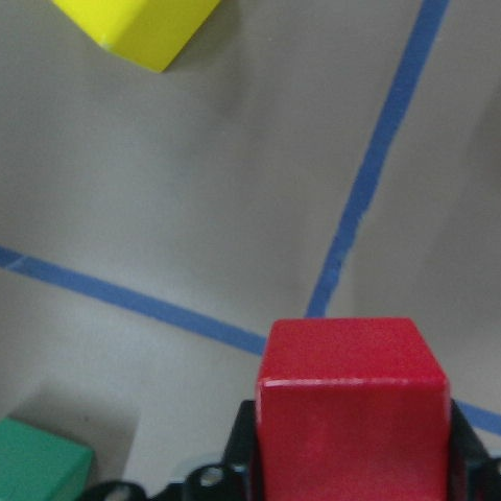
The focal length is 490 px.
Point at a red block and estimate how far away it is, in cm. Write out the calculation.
Pixel: (352, 403)
Edges: (256, 409), (450, 409)
Size in the image = 450 − 256 = 194 px
Physical size ≈ 5.1 cm
Distance = focal length × physical size ÷ size in the image = 490 × 5.1 ÷ 194 = 12.9 cm
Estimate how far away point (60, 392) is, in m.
0.256
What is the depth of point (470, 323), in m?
0.235
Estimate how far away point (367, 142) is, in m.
0.222
